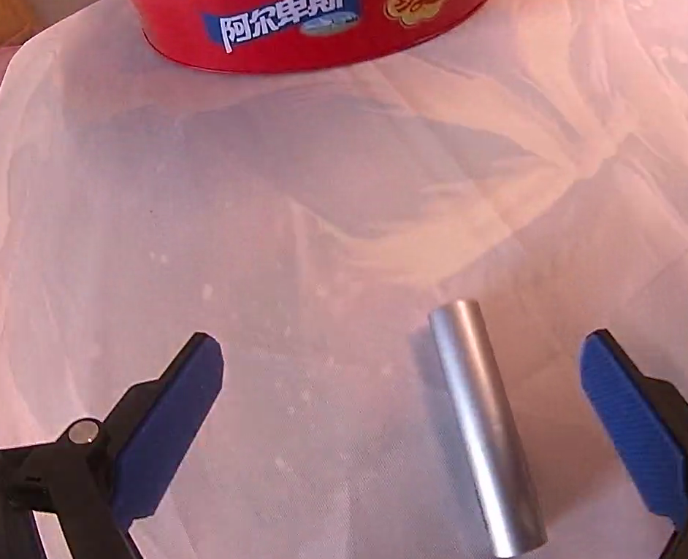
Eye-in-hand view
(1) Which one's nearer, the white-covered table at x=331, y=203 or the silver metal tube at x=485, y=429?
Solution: The silver metal tube, I think.
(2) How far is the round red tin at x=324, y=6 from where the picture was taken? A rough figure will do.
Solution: Estimated at 7in.
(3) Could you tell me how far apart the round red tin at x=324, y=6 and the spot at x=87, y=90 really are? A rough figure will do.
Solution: ~7in
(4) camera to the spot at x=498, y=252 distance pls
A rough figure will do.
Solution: Close to 6in.
